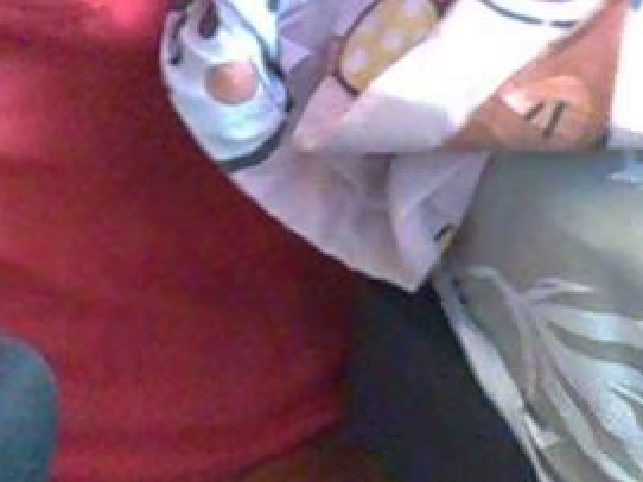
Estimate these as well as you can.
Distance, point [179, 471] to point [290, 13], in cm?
Best guess: 41.8 cm.
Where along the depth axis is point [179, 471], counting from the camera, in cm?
Roughly 80.8 cm.
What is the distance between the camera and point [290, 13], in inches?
Approximately 22.3 in.
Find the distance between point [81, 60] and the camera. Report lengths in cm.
55.2 cm or so.
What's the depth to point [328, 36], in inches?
It's roughly 22.8 in from the lens.
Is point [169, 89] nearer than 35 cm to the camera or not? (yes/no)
No.
